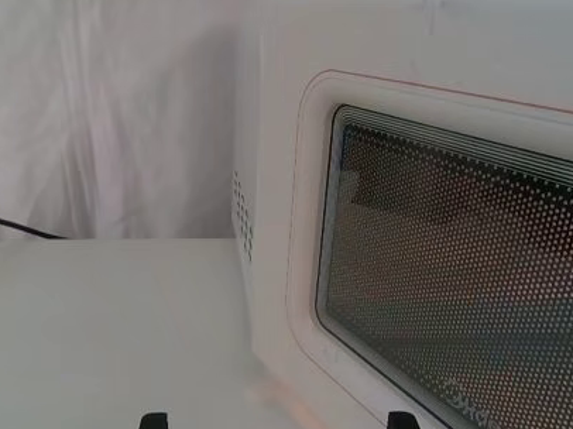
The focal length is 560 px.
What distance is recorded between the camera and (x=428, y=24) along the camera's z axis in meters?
0.224

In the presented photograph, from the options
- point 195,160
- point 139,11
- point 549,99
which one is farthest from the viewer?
point 195,160

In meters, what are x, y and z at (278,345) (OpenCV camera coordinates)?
(-0.005, 0.085, 0.362)

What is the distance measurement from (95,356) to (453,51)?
0.315 m

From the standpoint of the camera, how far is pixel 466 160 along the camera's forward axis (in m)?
0.225

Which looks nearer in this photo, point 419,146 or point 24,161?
point 419,146

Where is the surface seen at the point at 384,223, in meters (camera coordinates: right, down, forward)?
(0.047, 0.005, 0.273)

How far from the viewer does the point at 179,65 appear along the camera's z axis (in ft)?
2.070

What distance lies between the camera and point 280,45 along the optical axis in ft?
0.999

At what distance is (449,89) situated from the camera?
0.219m

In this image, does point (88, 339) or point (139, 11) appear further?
point (139, 11)

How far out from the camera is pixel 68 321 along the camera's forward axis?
0.440 m

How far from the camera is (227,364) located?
39.5 cm

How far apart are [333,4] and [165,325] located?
28.1 centimetres

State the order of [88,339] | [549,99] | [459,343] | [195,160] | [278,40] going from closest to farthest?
[549,99] < [459,343] < [278,40] < [88,339] < [195,160]

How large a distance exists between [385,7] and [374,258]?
0.117 metres

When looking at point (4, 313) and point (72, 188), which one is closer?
point (4, 313)

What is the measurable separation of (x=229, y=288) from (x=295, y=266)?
0.191m

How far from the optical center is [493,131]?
0.681 feet

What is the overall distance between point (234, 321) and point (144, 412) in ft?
0.432

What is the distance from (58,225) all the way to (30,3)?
0.823 feet

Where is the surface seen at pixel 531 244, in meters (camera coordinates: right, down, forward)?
(0.089, 0.011, 0.209)

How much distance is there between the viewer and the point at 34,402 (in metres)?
0.339
